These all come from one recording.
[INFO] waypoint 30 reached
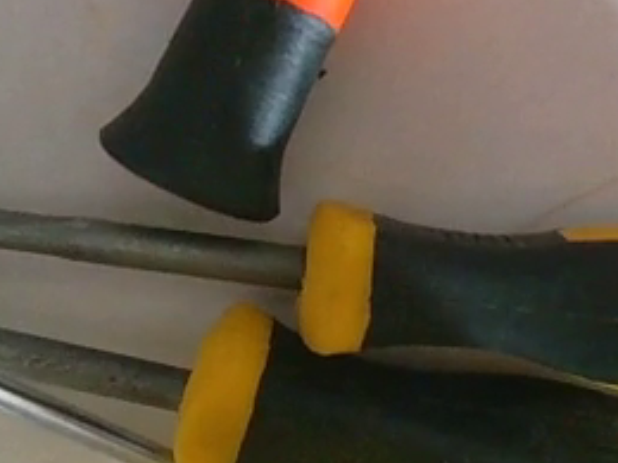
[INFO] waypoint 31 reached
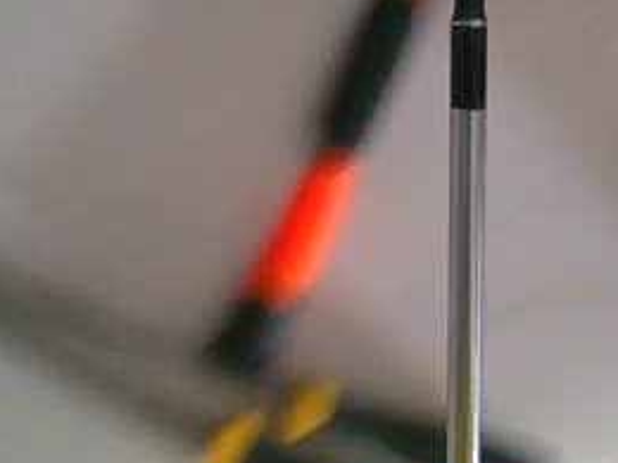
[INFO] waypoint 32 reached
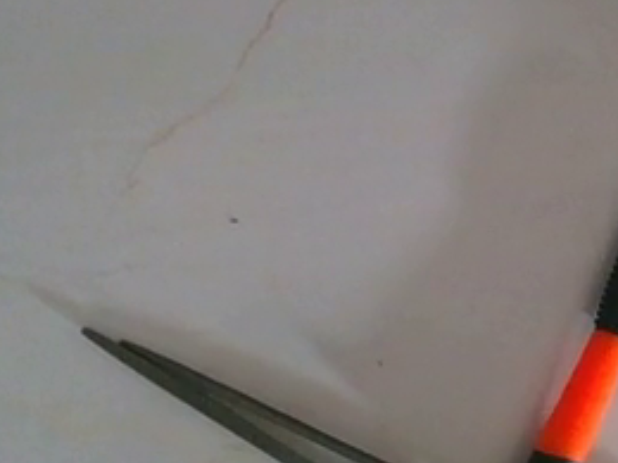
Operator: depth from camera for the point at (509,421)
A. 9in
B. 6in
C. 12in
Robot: A
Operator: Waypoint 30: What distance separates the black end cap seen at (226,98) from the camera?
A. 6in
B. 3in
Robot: B
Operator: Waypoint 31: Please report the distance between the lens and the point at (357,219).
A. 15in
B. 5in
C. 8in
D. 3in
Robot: C
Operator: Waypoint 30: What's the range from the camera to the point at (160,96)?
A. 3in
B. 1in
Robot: A
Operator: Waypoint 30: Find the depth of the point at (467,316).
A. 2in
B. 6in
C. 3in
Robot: C
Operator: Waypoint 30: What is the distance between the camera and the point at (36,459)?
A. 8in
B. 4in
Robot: B
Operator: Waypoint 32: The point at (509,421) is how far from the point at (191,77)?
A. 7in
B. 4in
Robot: B
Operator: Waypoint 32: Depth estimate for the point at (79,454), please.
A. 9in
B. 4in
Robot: A
